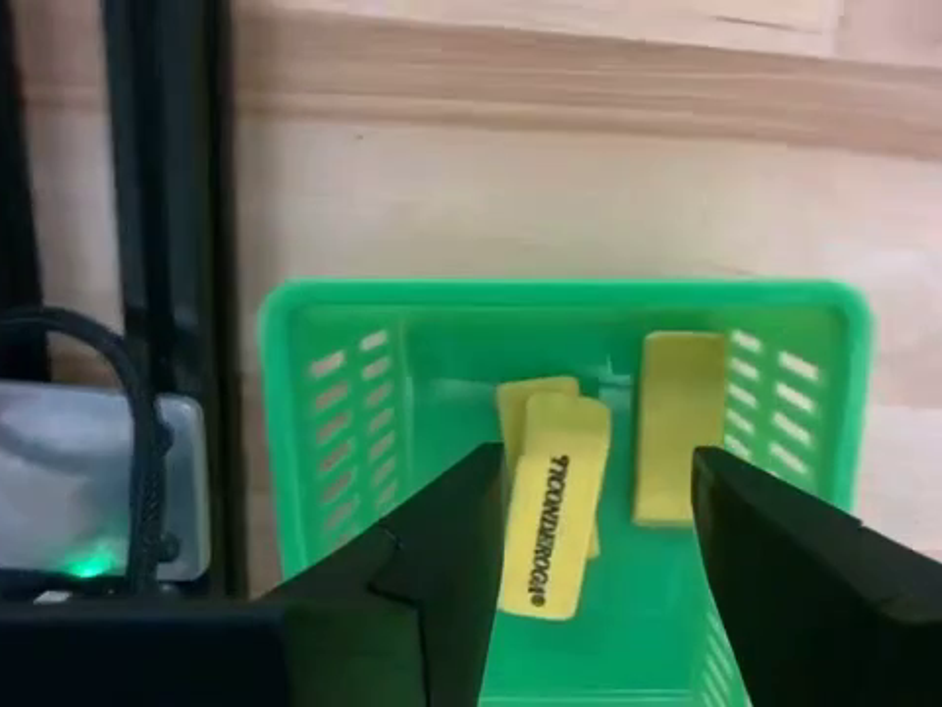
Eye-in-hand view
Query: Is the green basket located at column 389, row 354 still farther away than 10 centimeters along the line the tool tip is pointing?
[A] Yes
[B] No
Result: [B]
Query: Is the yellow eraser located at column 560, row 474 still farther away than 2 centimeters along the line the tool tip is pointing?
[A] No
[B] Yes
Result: [B]
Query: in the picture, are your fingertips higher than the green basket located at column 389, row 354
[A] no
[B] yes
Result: [A]
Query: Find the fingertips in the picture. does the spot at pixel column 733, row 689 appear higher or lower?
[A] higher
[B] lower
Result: [B]
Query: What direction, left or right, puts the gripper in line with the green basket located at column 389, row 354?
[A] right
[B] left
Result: [B]
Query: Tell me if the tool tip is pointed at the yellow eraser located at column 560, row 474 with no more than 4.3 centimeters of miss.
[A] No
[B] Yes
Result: [B]
